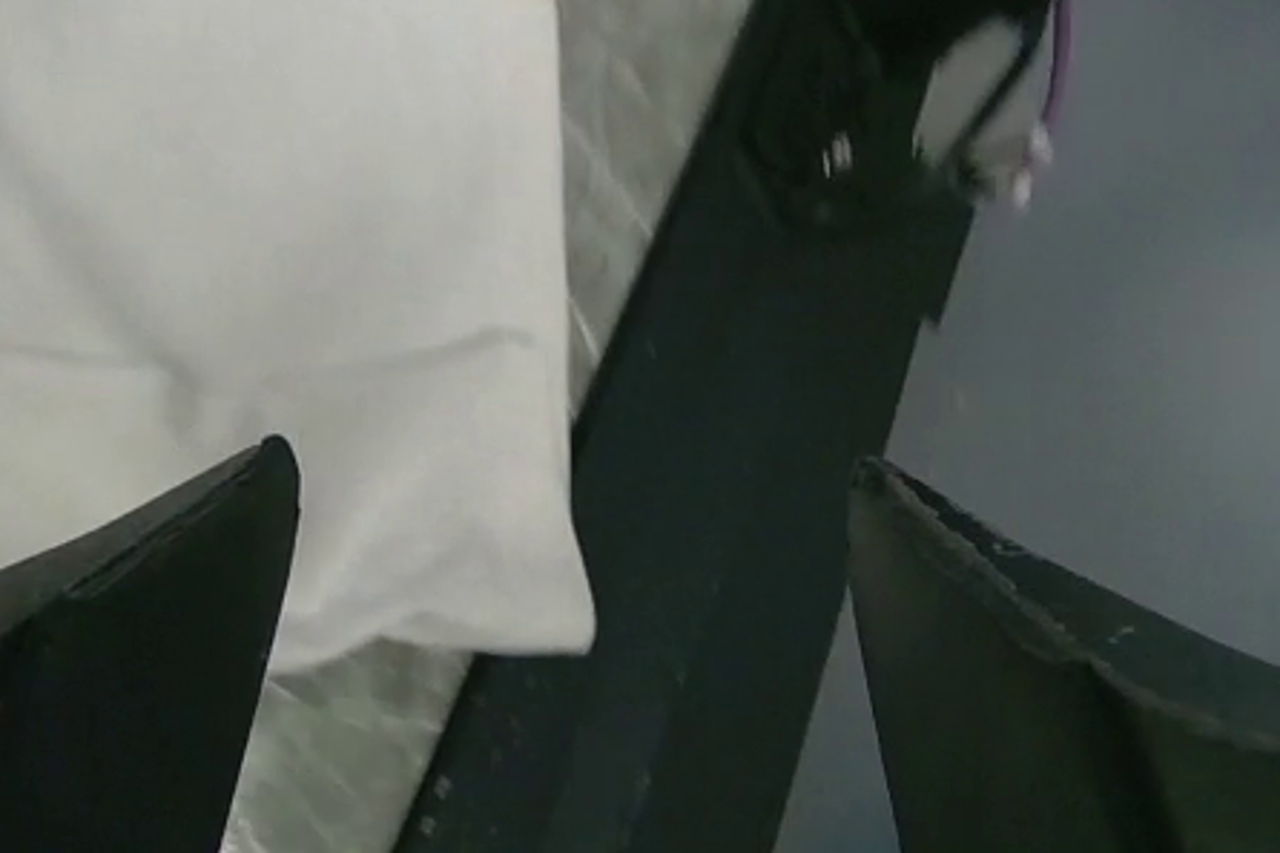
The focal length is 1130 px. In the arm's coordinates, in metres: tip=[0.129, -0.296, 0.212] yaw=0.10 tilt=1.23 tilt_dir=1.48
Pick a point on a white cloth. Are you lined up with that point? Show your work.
White cloth: at (179, 156)
Where the gripper would land, going straight down: (261, 588)
Gap right in the image ~ -0.038 m
Gap up in the image ~ 0.123 m
Image right, in the arm's axes = (cos(yaw), sin(yaw)) = (cos(0.10), sin(0.10)) = (0.995, 0.100)
Image up, in the arm's axes = (-sin(yaw), cos(yaw)) = (-0.100, 0.995)
Move = gap right * image right + gap up * image up = -0.038 * (0.995, 0.100) + 0.123 * (-0.100, 0.995) = (-0.050, 0.119) m
Target = tip + move = (0.129, -0.296) + (-0.050, 0.119) = (0.079, -0.177) m
Length of the move = sqrt((-0.050)**2 + 0.119**2) = 0.129 m
Lined up (within 0.02 m)? 0.129 >= 0.02, so no
